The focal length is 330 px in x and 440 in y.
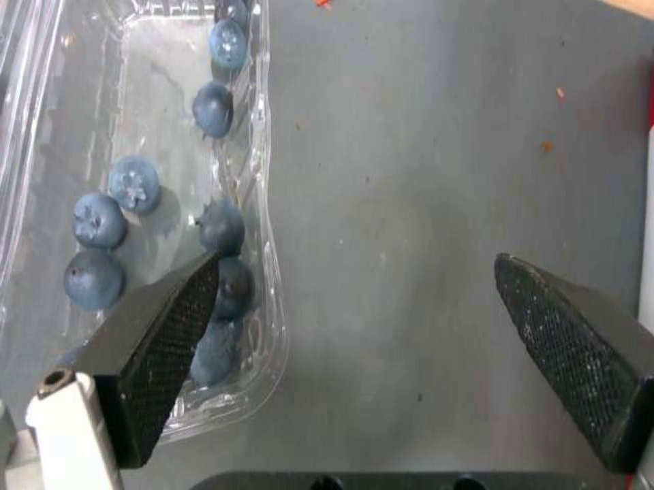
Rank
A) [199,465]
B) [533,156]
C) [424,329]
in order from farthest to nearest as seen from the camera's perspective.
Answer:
[533,156]
[424,329]
[199,465]

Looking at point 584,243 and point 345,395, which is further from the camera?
point 584,243

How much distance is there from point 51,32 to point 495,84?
0.273 m

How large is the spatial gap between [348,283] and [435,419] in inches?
2.32

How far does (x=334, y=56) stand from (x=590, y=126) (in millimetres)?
166

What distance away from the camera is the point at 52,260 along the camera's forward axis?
151mm

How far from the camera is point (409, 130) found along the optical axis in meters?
0.194

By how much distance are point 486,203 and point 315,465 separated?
134mm

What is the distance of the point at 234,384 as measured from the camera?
0.461 ft

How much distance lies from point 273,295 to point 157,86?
0.118 m

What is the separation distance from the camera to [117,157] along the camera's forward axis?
0.563ft

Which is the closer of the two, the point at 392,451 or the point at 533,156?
the point at 392,451

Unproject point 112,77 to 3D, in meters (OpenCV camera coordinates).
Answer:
(-0.125, -0.073, 0.188)

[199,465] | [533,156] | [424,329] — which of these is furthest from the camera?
[533,156]

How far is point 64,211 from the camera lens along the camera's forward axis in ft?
0.522

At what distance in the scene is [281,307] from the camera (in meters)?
0.153

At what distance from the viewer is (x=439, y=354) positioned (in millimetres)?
152

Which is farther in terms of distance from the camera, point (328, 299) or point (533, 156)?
point (533, 156)

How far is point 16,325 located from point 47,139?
0.075 metres

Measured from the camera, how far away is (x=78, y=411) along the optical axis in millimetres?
62

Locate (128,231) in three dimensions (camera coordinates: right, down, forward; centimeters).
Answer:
(-9.6, -0.6, 15.8)

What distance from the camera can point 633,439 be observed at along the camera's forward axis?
0.230ft

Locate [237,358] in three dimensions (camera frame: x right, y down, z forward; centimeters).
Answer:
(-4.0, 3.6, 14.3)
